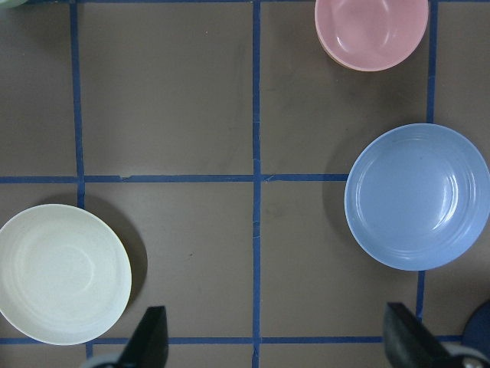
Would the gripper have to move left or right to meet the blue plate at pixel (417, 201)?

right

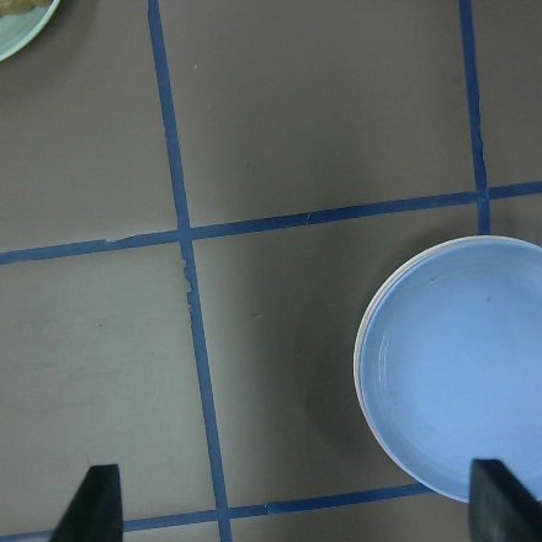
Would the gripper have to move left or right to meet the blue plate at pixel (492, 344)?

right

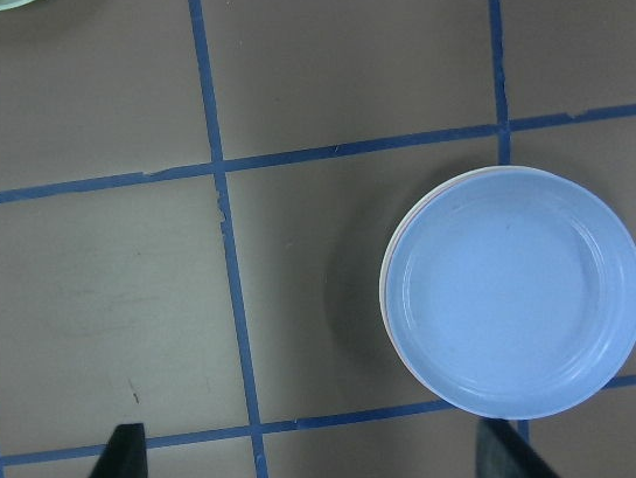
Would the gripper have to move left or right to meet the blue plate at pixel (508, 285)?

right

